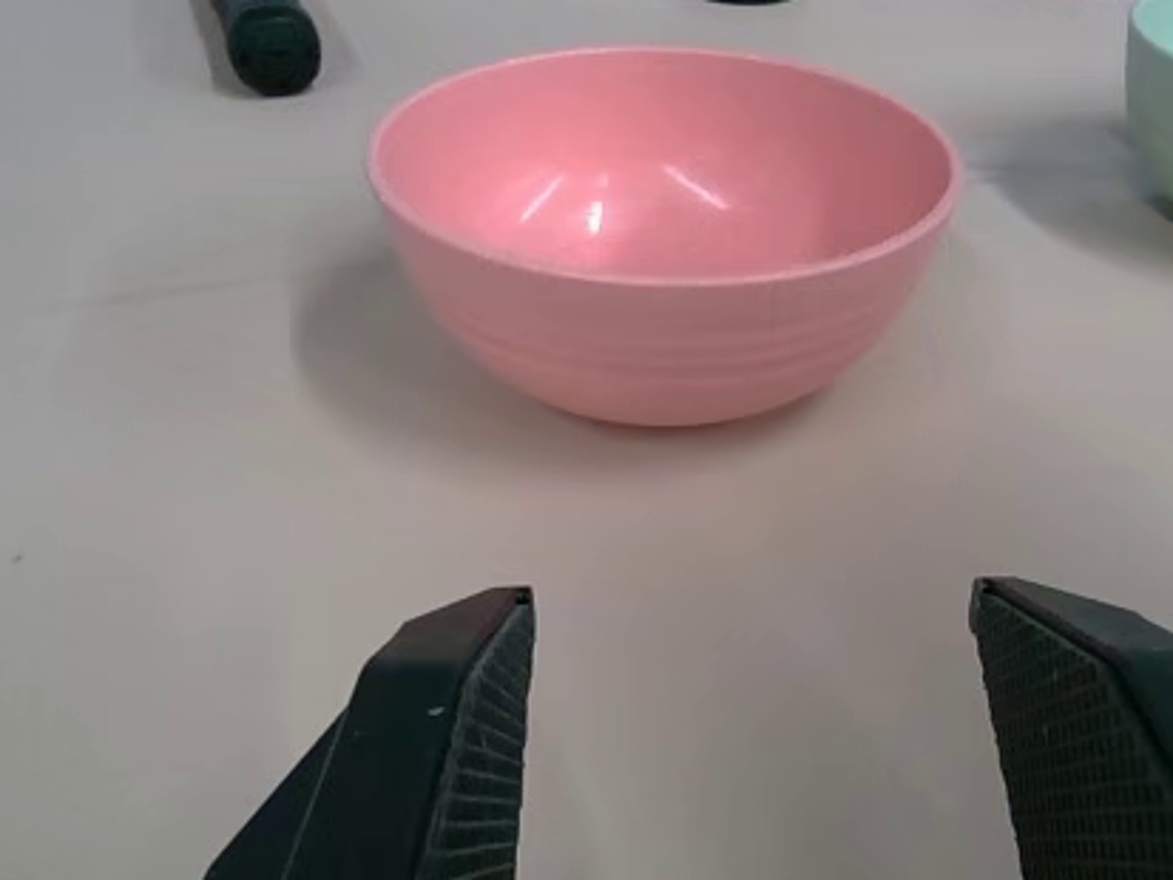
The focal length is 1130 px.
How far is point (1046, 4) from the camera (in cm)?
56.4
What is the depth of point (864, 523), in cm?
24.3
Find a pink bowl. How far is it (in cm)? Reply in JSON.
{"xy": [668, 237], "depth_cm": 32.0}
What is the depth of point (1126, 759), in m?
0.071
